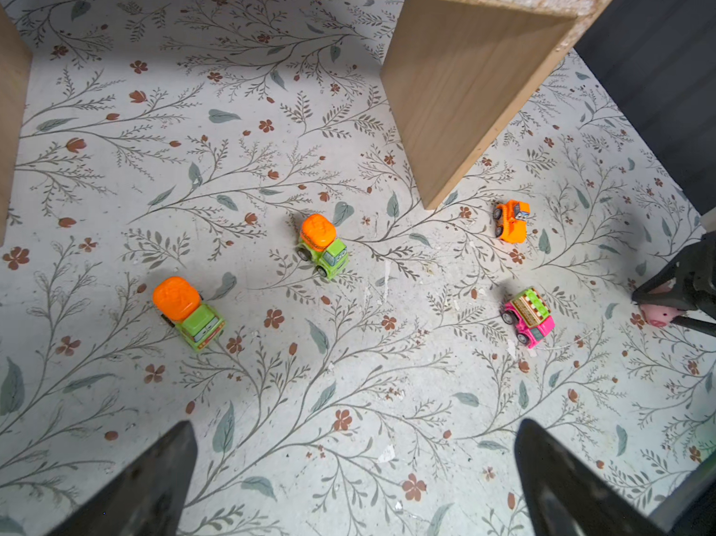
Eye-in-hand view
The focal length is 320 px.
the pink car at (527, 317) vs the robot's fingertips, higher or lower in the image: higher
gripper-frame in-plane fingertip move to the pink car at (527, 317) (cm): right by 17.1, then down by 10.4
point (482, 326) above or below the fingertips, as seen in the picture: above
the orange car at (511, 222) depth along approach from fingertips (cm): 27.6
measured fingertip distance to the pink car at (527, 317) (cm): 27.6
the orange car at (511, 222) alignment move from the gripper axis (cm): right by 18.0, then down by 4.4
